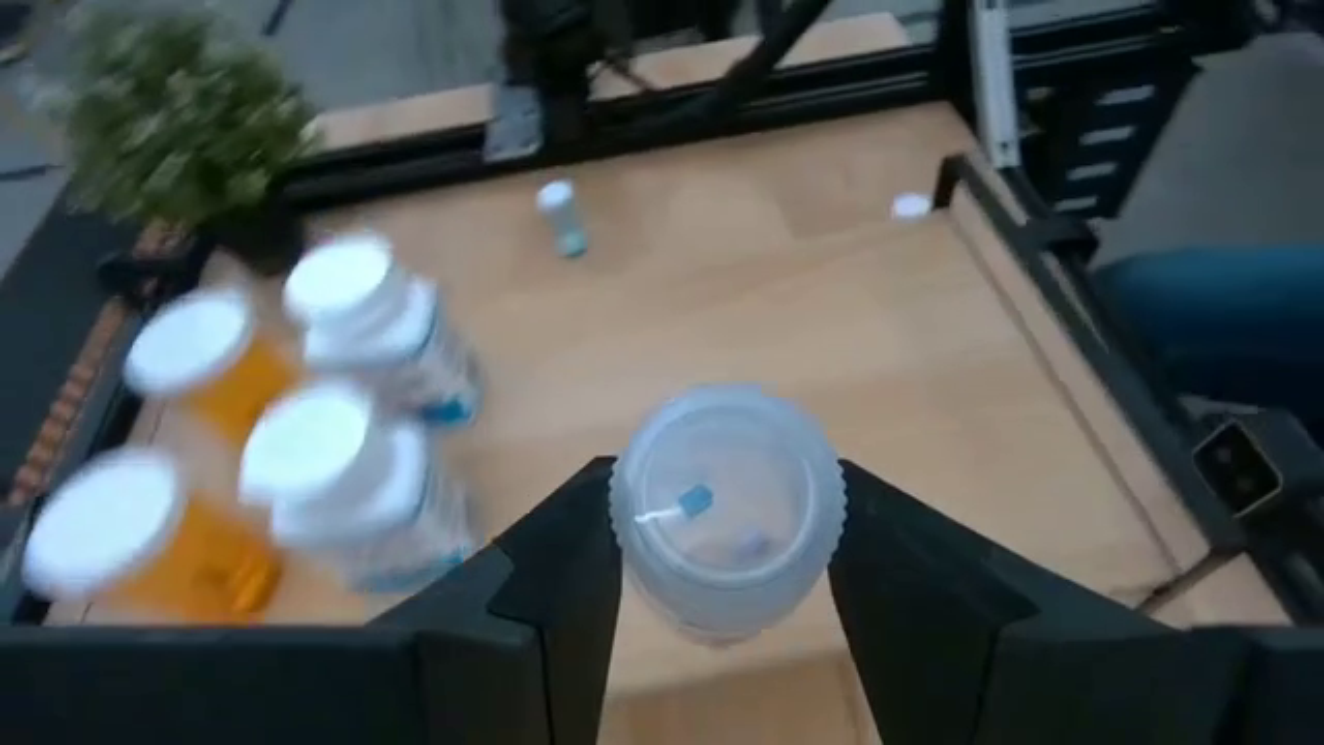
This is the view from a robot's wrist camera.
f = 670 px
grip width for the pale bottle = 0.033 metres
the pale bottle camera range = 0.090 metres
